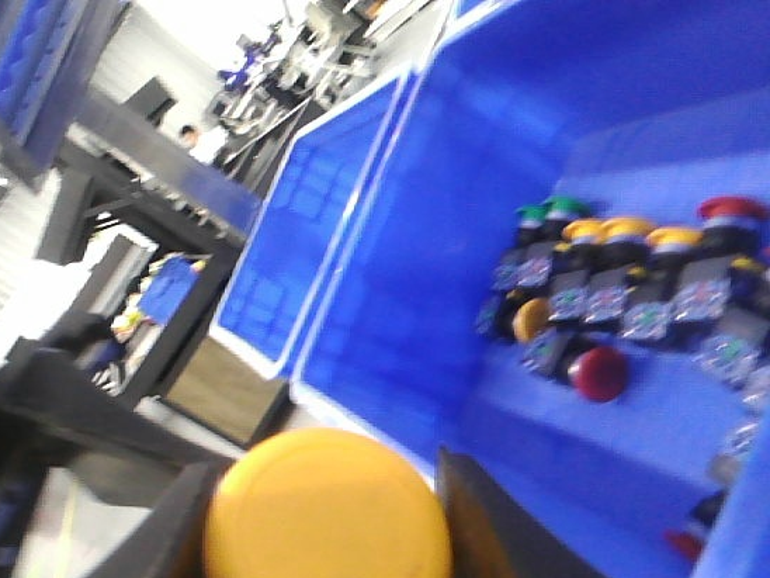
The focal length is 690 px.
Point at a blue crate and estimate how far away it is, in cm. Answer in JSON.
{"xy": [266, 312], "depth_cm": 106.2}
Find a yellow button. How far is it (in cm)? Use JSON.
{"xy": [328, 551], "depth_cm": 9.6}
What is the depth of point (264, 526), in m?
0.10
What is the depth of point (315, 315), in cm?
64.7
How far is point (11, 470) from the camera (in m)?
0.20
